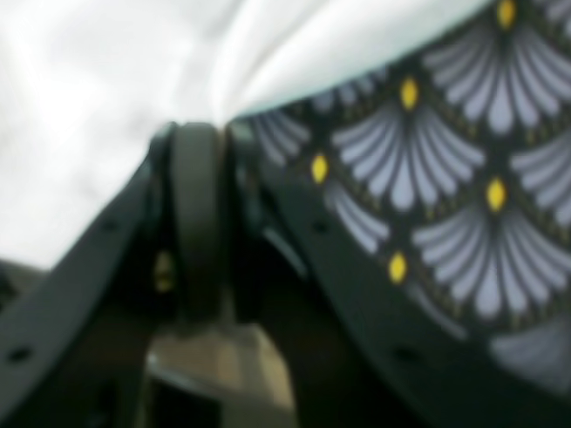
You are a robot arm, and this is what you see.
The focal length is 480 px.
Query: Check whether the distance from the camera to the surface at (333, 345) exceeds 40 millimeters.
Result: Yes
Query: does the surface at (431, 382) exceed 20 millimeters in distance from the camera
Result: Yes
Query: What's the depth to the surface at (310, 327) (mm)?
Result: 75
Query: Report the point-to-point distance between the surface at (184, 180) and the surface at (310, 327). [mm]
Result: 38
